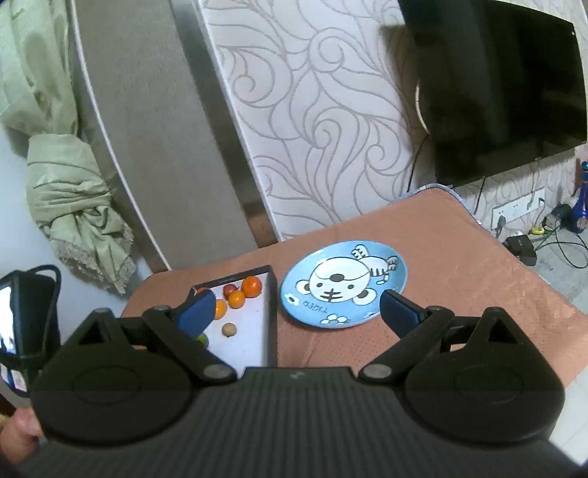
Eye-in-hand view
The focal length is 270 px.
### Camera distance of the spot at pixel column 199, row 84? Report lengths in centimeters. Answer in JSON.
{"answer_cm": 53.3}

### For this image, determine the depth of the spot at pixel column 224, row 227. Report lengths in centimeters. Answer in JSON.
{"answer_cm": 69.3}

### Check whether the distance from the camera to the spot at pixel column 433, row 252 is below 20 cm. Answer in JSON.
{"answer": false}

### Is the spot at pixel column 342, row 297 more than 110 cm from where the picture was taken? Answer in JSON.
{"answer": false}

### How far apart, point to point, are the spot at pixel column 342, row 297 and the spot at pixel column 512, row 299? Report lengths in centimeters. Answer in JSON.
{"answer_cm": 27.3}

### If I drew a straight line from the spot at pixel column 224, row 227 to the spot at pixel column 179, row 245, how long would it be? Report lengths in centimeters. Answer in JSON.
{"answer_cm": 14.8}

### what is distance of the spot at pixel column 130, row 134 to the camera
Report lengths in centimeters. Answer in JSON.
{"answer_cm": 56.6}

